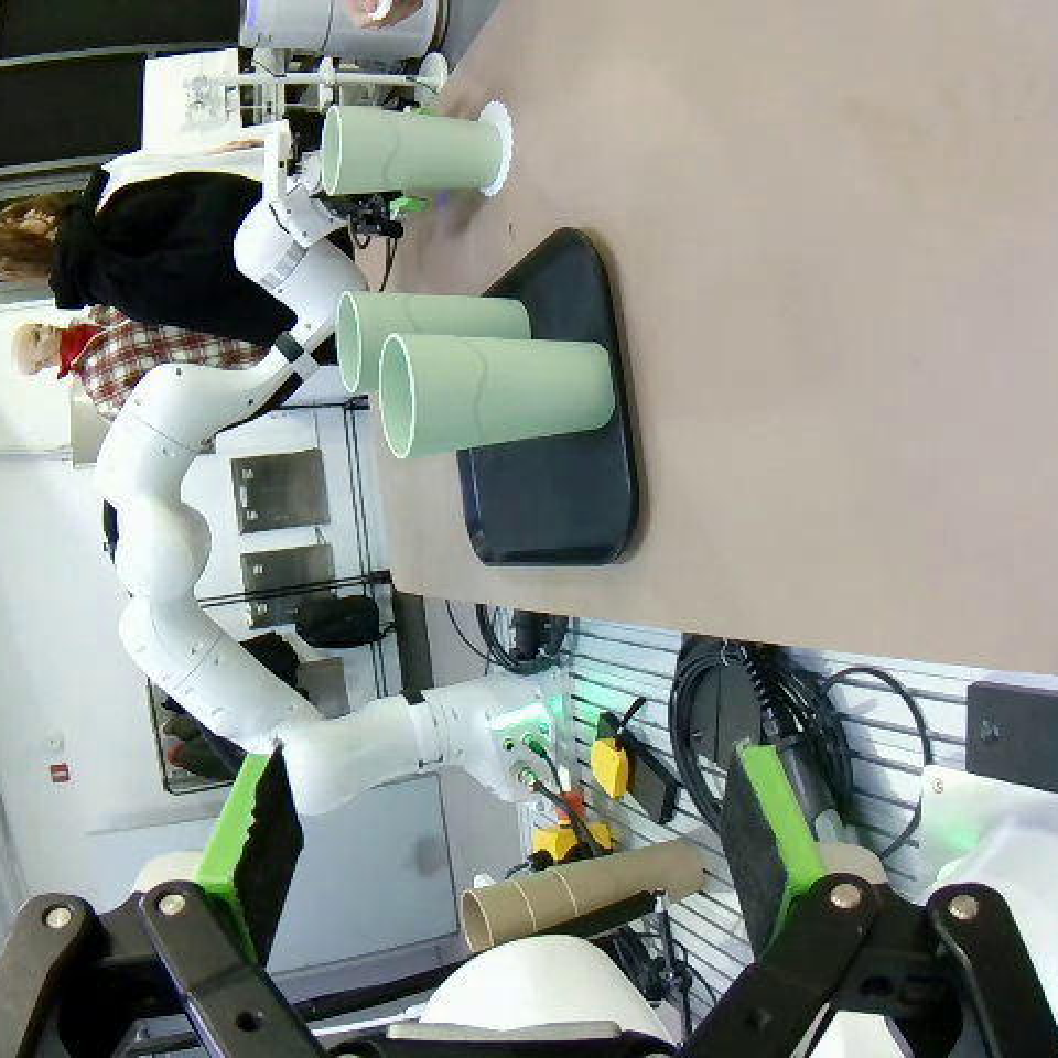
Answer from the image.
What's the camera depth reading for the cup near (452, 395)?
The depth is 51.3 centimetres.
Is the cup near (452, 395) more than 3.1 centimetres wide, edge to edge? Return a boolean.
True
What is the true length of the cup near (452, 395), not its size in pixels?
Best guess, 17.1 centimetres.
